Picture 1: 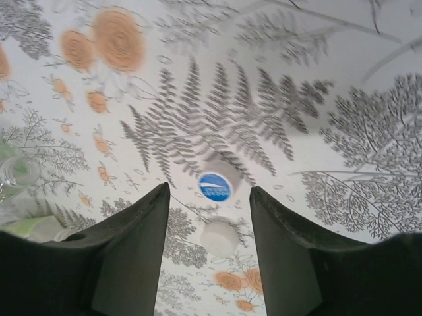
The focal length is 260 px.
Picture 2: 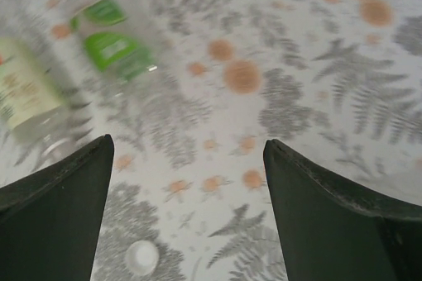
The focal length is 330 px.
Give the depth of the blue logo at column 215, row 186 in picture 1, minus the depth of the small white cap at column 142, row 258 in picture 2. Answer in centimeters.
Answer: -12.6 centimeters
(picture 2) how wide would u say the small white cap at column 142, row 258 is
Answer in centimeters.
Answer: 3.3 centimeters
